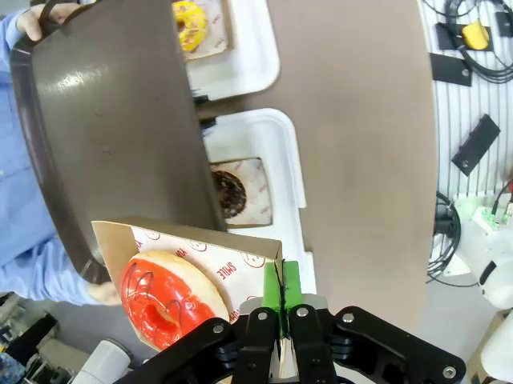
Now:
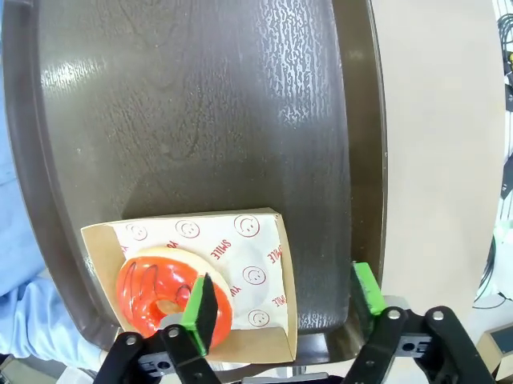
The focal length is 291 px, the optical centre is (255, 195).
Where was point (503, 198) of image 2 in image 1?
[466, 174]
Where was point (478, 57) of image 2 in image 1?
[396, 39]
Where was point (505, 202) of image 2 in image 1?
[470, 178]
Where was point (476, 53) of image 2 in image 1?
[392, 35]
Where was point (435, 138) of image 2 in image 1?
[350, 120]
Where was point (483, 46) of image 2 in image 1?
[402, 27]
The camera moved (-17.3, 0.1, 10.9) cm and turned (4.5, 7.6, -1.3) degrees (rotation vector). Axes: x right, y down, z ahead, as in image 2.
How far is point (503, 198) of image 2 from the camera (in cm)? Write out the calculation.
Same point in image 1: (466, 174)
Lens distortion: too large to triangulate
Estimated depth ≈ 51.2 cm
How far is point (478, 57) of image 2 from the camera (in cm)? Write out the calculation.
Same point in image 1: (396, 39)
Lens distortion: too large to triangulate
Estimated depth ≈ 32.2 cm
